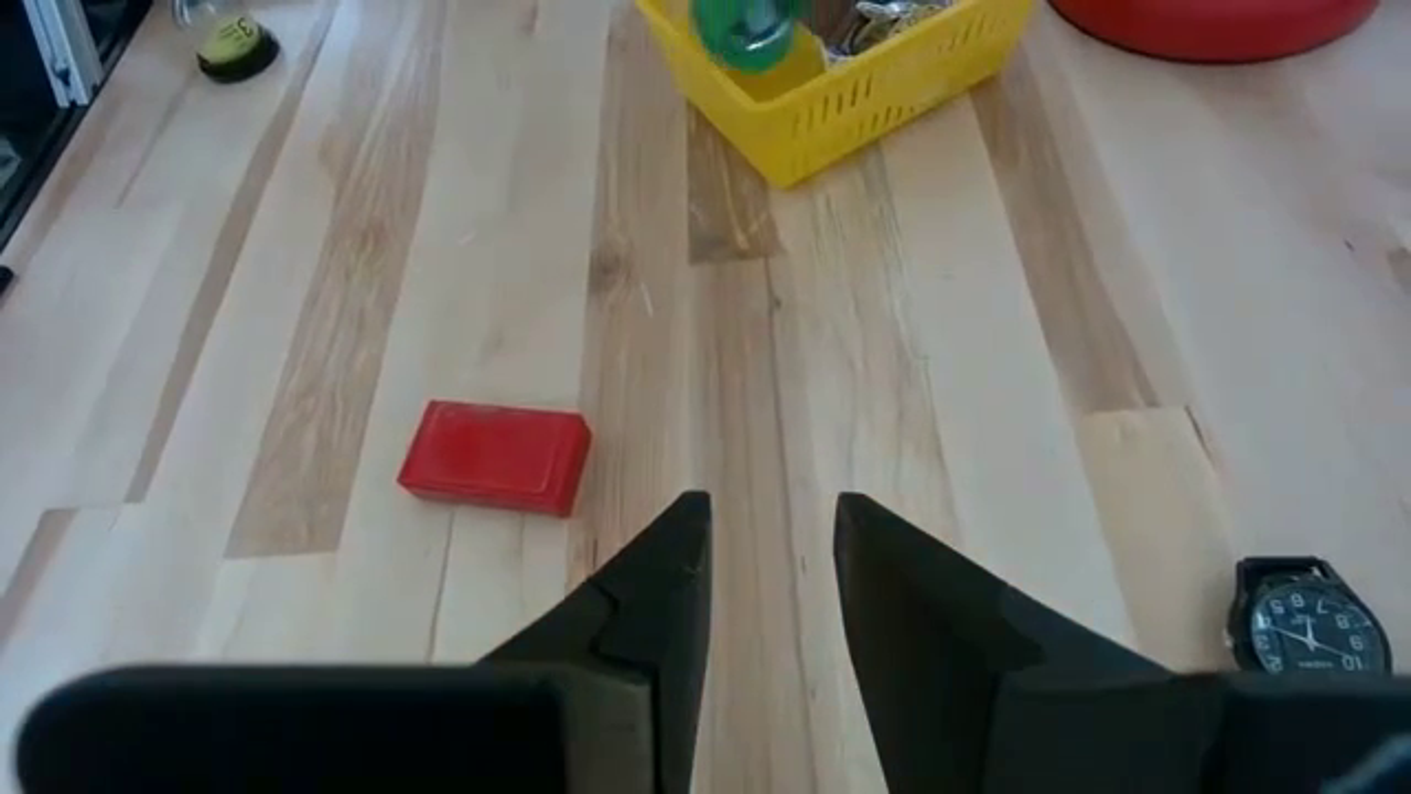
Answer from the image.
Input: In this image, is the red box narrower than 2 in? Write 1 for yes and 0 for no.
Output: 1
